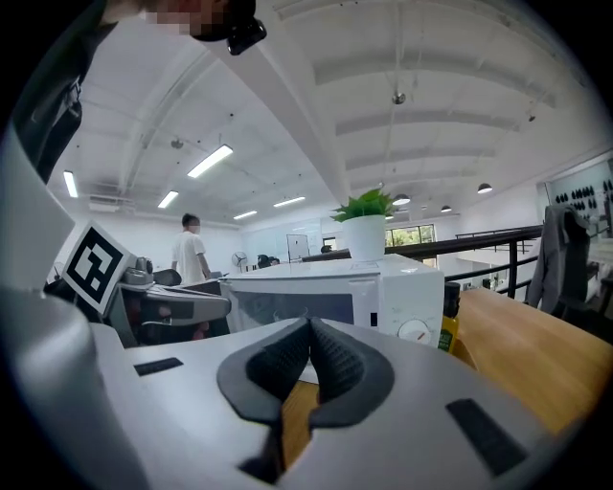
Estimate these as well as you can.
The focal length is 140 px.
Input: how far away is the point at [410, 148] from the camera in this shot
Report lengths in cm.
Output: 320.3
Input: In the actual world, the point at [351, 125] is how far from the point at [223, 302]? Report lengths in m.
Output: 3.928
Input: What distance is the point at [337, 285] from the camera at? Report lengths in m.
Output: 0.220
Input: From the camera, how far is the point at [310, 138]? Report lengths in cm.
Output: 129.3
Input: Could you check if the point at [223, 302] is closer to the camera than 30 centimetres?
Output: Yes
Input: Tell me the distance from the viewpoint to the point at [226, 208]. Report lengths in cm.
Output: 588.0
